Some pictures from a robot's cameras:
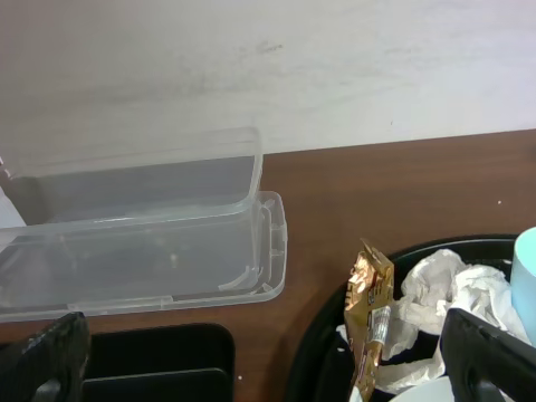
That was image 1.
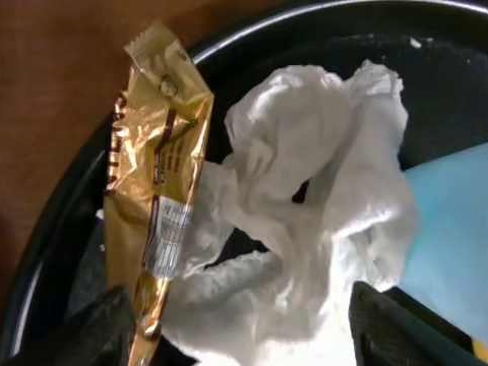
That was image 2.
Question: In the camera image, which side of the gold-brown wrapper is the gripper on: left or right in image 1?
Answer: Left.

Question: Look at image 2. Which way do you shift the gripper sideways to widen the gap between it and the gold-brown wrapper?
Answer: Right.

